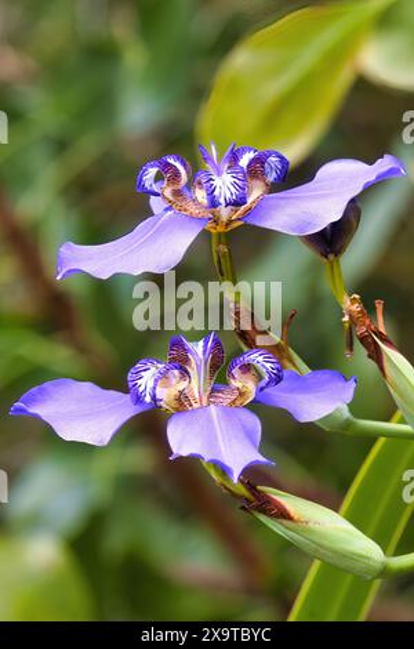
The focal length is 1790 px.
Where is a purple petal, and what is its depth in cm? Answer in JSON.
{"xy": [320, 196], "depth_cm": 45.5}
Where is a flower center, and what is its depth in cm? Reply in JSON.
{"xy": [215, 182], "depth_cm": 47.4}
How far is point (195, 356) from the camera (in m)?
0.483
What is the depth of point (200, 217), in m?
0.472
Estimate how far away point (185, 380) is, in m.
0.477
